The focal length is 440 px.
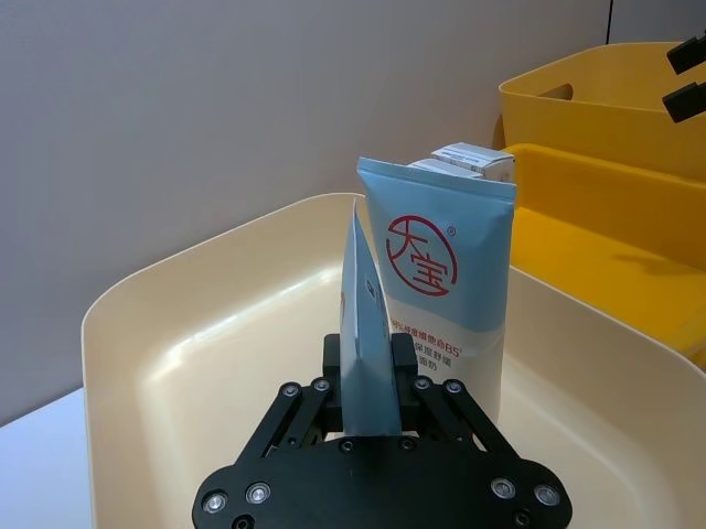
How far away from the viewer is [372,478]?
11.5cm

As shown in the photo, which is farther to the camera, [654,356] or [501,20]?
[501,20]

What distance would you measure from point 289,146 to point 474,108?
216 mm

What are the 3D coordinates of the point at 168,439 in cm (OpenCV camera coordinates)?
(-12.8, 12.1, 30.1)

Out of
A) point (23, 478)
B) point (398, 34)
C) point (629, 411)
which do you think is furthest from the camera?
point (398, 34)

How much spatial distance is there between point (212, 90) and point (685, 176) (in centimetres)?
36.5

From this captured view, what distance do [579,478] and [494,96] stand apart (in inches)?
15.26

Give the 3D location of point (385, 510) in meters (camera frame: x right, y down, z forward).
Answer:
(0.008, 0.060, 0.106)

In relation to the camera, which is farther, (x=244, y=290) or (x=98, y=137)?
(x=244, y=290)

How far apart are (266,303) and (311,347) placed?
78 mm

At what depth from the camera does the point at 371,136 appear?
1.361 ft

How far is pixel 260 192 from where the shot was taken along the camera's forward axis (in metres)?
0.382

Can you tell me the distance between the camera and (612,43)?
1.765 feet

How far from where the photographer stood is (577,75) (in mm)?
518

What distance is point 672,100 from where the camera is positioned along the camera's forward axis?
27.3cm

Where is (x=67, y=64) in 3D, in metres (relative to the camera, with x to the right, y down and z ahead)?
(-0.184, -0.131, 0.278)

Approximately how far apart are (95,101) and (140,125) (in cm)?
3.1

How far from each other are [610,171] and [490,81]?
169 millimetres

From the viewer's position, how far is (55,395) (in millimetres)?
360

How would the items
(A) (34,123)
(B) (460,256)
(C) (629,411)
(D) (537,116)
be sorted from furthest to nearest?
(D) (537,116)
(A) (34,123)
(C) (629,411)
(B) (460,256)

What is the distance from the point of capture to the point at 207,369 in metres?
0.353

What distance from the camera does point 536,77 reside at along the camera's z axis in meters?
0.487

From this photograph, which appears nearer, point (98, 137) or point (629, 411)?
point (629, 411)
